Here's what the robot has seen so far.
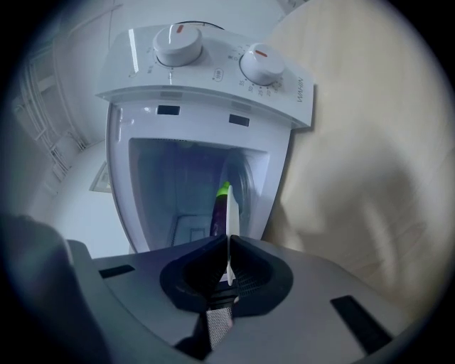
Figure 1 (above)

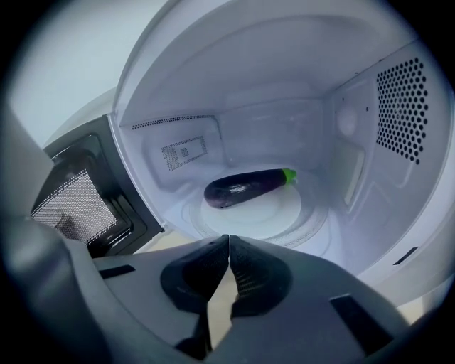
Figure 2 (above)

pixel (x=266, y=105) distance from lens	21.2 cm
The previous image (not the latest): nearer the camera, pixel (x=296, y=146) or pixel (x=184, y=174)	pixel (x=296, y=146)
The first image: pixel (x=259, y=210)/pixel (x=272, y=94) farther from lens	pixel (x=259, y=210)
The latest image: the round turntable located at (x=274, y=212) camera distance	16.5 cm
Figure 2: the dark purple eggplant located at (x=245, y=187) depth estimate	16.3 cm
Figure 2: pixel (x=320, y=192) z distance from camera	16.4 cm
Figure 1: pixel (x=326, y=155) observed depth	10.7 cm
